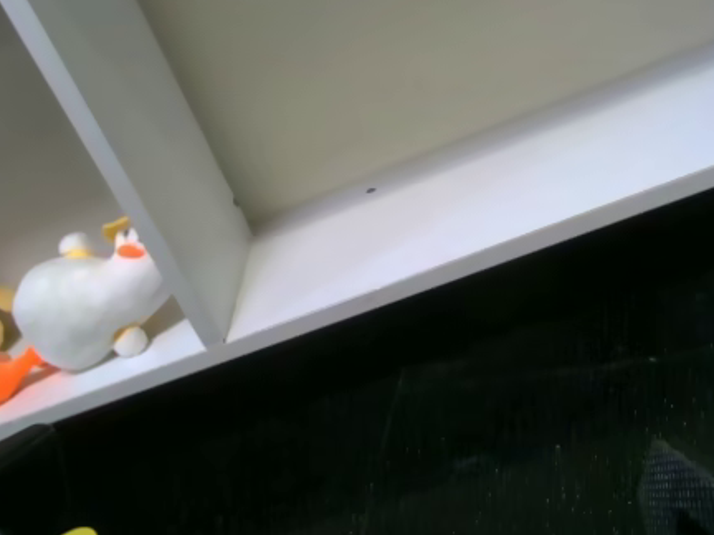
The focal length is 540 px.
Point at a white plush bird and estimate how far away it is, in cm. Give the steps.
Pixel: (88, 296)
Edges: (41, 262), (80, 369)
Span in the image = sqrt((80 - 41)**2 + (369 - 262)**2) = 114 px
True span ~ 7.5 cm
Distance from the camera = focal length * true span / span in the image = 540 * 7.5 / 114 = 35.5 cm
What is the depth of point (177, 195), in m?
0.336
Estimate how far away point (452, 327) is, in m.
0.396
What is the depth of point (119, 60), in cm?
32.5
